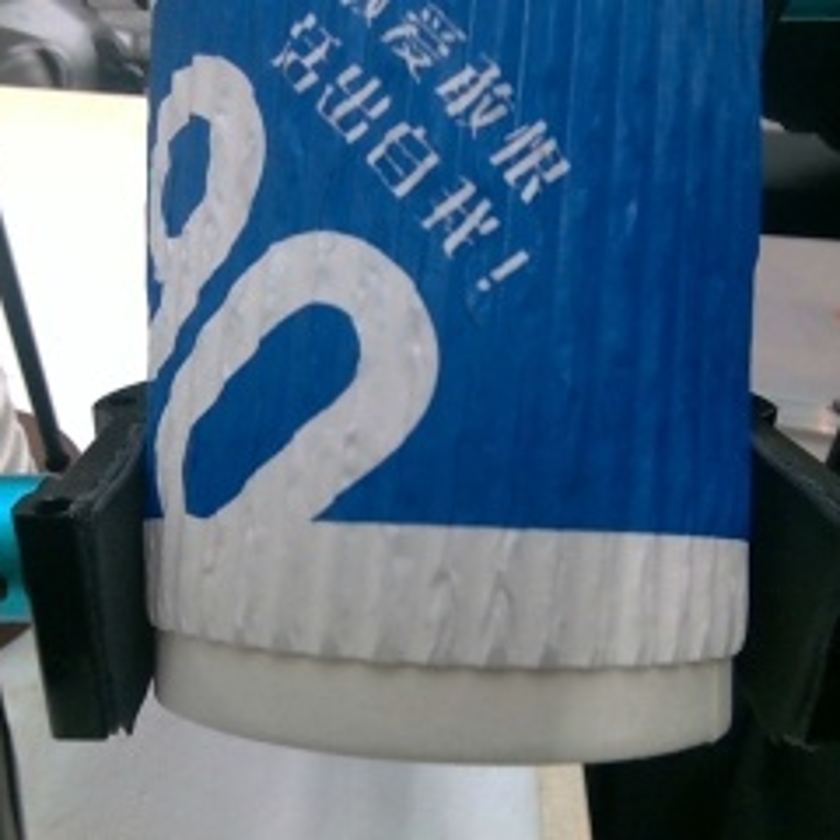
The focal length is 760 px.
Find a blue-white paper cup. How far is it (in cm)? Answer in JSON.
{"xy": [456, 169], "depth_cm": 6.9}
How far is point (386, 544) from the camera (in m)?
0.070
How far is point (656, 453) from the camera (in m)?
0.071
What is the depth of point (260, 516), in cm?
7.3
